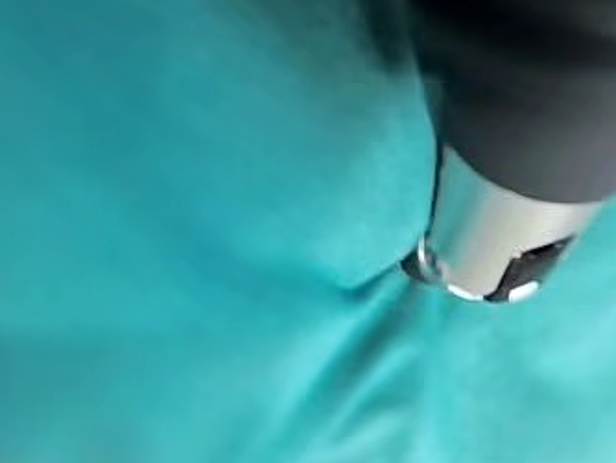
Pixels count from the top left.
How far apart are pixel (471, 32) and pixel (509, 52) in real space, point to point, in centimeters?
roughly 0.6 centimeters
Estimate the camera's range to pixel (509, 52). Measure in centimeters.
roughly 7.9 centimeters
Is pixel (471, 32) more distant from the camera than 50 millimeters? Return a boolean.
true
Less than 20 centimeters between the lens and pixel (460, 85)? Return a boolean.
true
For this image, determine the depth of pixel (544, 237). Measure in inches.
roughly 4.1 inches
